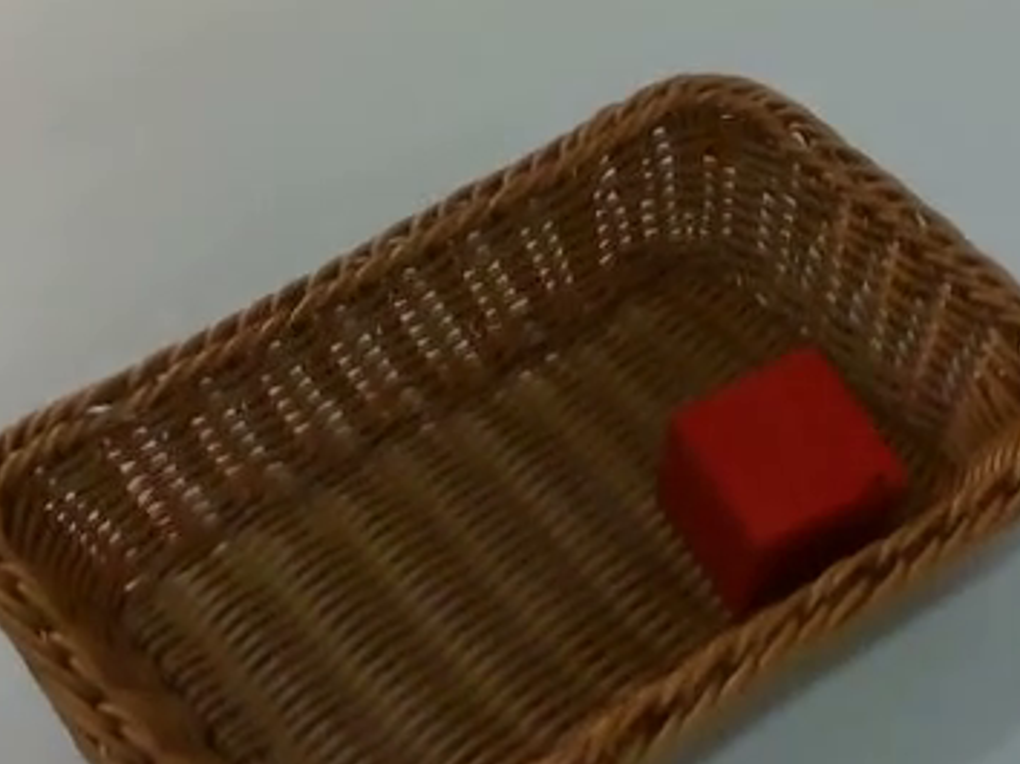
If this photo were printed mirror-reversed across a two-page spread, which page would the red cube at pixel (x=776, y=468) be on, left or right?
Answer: left
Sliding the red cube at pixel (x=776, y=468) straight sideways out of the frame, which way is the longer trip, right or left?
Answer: left
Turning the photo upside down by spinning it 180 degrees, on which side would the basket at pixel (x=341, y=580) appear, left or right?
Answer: right
